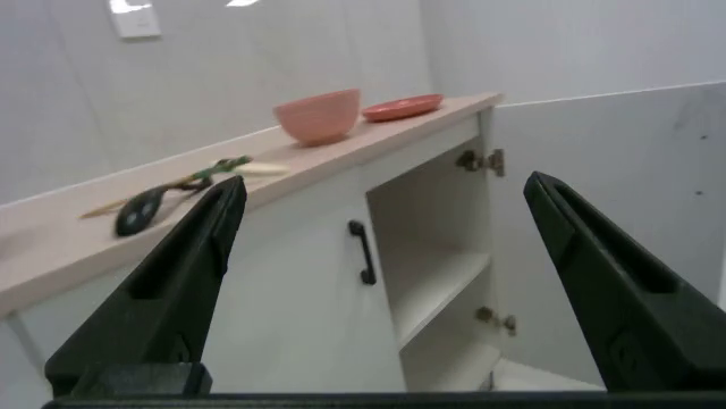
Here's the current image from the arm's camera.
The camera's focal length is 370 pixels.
Query: How far back is point (643, 57) relative to point (702, 131), as seen by the camera, in centimeters? No need to be exact.
Result: roughly 42 centimeters
Query: Tell me how far into the scene point (49, 33) sits, measured from the camera. (in centimeters) No need to be exact.
Result: roughly 76 centimeters
Query: Who's closer to the camera, point (399, 333) or point (473, 76)?
Result: point (399, 333)
Query: Which has more distance from the camera: point (675, 119) or point (522, 114)?
Result: point (522, 114)
Query: Any idea how far point (473, 76) is from point (643, 57), in centimeters? No need to be exact.
Result: roughly 50 centimeters
